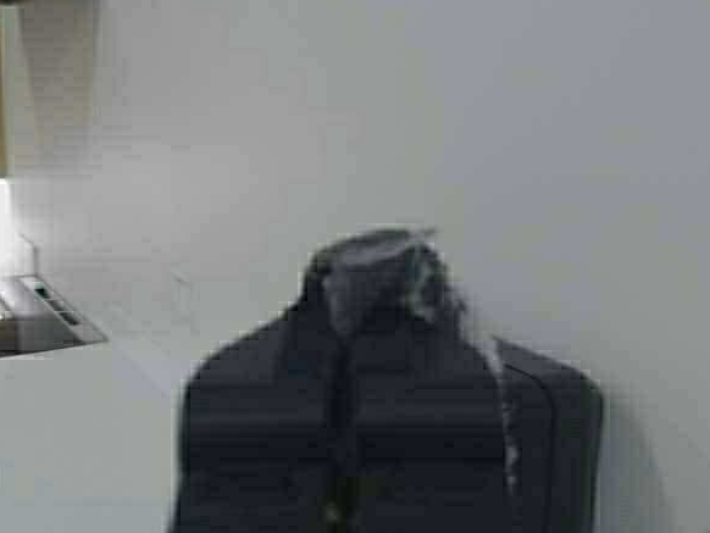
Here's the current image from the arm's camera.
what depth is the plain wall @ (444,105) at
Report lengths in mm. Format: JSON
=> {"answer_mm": 774}
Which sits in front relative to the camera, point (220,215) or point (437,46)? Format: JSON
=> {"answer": "point (437,46)"}
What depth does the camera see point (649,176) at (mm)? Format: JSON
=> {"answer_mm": 588}
